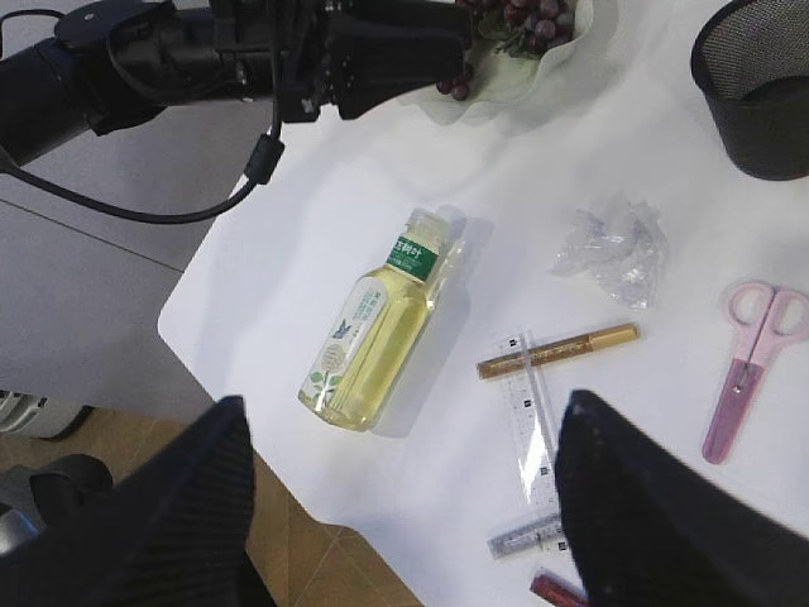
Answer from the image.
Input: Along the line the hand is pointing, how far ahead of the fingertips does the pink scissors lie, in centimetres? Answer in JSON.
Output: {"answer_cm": 24.8}
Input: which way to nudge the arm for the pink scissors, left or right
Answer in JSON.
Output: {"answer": "right"}
